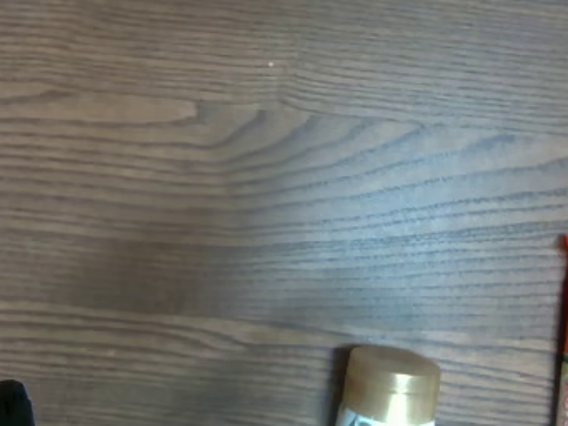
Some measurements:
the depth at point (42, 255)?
Approximately 31.0 centimetres
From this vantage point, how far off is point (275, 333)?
Approximately 30.6 centimetres
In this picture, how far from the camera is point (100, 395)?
Approximately 30.4 centimetres
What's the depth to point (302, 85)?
Approximately 31.6 centimetres
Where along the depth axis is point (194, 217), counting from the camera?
Approximately 31.1 centimetres
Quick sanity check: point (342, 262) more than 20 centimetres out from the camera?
Yes
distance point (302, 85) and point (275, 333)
Approximately 14.4 centimetres
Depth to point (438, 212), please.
Approximately 31.0 centimetres
